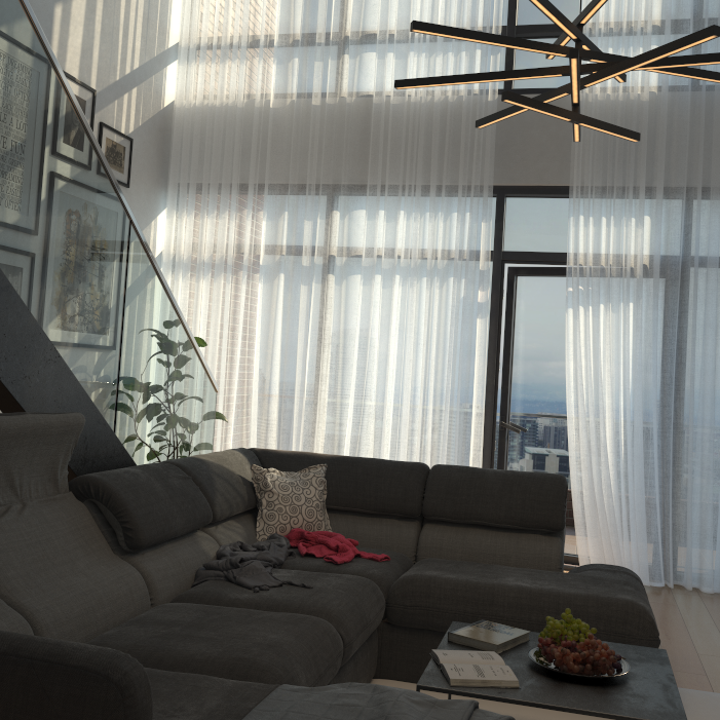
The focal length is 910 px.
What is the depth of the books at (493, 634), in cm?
294.6
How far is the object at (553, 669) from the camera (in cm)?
271.0
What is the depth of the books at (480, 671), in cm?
263.5
